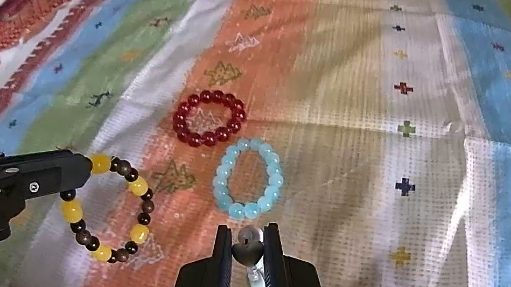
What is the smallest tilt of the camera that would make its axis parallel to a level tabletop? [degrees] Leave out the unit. 51
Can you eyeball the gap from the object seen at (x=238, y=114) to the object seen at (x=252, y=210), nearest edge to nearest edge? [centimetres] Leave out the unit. 1.1
